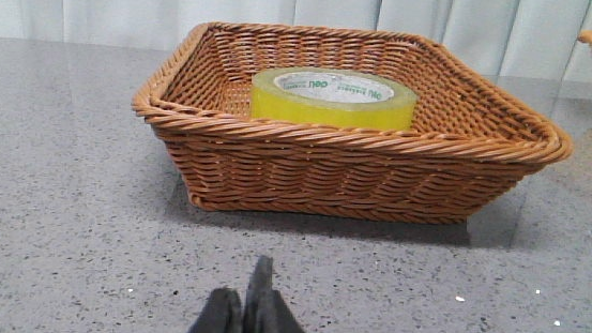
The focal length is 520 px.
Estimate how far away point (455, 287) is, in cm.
26.7
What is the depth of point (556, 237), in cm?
32.3
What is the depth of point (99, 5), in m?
0.718
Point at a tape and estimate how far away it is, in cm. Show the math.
Pixel: (352, 108)
Edge pixels: (251, 90), (414, 105)
Apparent span = sqrt((414 - 251)^2 + (105 - 90)^2) = 164 px
Real span: about 10.4 cm
Depth = focal length * real span / apparent span = 520 * 10.4 / 164 = 33.0 cm
